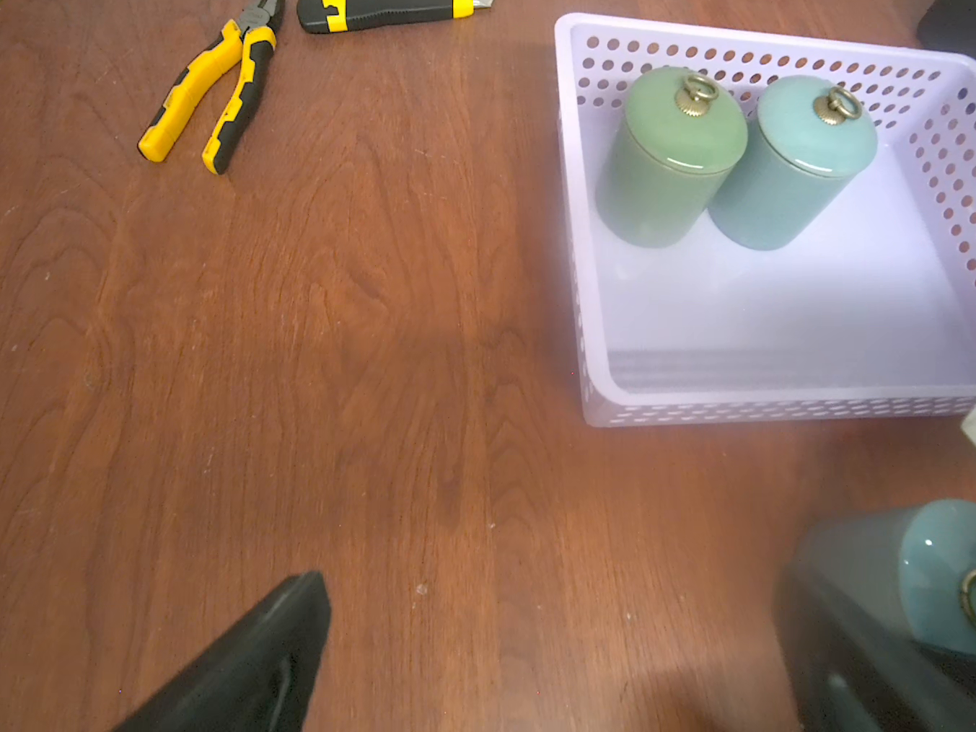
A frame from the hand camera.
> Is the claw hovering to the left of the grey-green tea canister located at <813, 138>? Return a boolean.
true
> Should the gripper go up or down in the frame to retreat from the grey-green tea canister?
down
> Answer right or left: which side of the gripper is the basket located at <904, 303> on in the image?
right
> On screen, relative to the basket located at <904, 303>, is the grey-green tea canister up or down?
up
